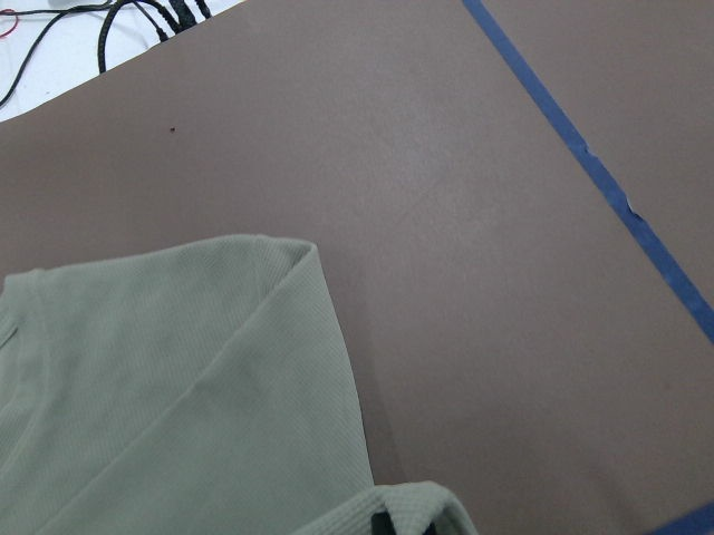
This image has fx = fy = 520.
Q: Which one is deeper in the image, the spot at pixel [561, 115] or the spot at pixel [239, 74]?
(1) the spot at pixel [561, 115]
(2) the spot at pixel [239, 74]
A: (2) the spot at pixel [239, 74]
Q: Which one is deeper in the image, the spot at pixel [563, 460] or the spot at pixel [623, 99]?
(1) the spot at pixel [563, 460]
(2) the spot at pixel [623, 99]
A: (2) the spot at pixel [623, 99]
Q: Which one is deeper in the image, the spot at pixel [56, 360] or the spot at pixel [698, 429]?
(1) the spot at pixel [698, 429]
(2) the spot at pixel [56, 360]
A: (2) the spot at pixel [56, 360]
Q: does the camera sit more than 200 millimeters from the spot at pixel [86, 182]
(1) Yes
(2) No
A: (1) Yes
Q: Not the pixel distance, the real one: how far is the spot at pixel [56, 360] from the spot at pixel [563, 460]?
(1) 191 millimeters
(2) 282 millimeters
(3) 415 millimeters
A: (2) 282 millimeters
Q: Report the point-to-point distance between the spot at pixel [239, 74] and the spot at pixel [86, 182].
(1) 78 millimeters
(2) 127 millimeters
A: (2) 127 millimeters
